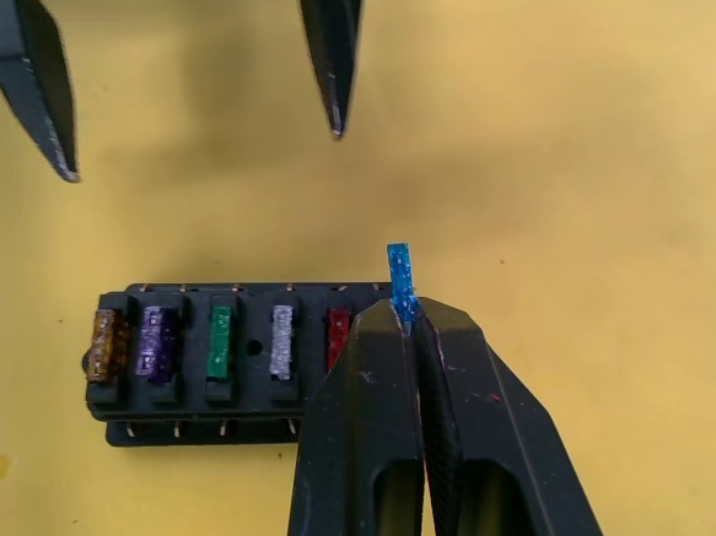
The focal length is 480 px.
how far the spot at (513, 465) from the teal fuse @ (400, 282) 0.048 m
Give me the depth of the teal fuse @ (400, 282). 0.100 m
How far is the spot at (513, 465) from me, looking through this camera? 0.058 m
Camera distance of the spot at (141, 475)? 0.146 m
How far back from the lens is the spot at (355, 393)? 0.065 m
What's the distance from my viewpoint to the spot at (219, 340)? 0.127 m
How far is the spot at (151, 293) from me, looking through this camera? 0.137 m
How far is the spot at (177, 109) from me, looking through this camera? 0.188 m
